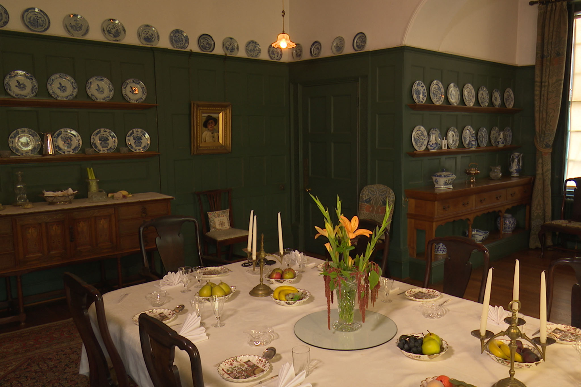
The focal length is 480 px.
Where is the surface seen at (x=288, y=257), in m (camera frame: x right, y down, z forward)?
(-0.02, 0.44, 3.28)

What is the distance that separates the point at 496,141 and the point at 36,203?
227 inches

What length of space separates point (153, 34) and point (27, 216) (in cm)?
232

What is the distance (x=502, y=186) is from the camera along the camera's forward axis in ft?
19.9

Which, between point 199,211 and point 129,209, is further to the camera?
point 199,211

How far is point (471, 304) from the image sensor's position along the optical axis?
2.49 metres

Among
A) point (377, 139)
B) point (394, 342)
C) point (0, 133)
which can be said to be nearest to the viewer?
point (394, 342)

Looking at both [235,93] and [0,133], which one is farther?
[235,93]

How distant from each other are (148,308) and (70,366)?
53.5 inches

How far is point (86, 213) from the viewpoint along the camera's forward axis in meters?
4.41

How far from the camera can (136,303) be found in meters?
2.62

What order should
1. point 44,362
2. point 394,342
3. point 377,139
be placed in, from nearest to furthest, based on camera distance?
1. point 394,342
2. point 44,362
3. point 377,139

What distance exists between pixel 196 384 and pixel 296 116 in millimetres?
5084

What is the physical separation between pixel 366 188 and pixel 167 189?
7.49 feet

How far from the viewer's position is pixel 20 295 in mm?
4152

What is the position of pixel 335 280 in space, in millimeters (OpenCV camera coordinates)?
(199, 381, 2102)

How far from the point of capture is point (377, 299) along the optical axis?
2.59 meters

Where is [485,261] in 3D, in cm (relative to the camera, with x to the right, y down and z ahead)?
(111, 39, 273)

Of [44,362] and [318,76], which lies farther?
[318,76]

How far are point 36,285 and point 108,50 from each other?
2.45 metres

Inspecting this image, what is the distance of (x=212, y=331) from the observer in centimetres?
222

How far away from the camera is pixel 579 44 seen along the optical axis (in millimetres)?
6266

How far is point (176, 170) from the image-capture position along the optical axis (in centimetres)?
548
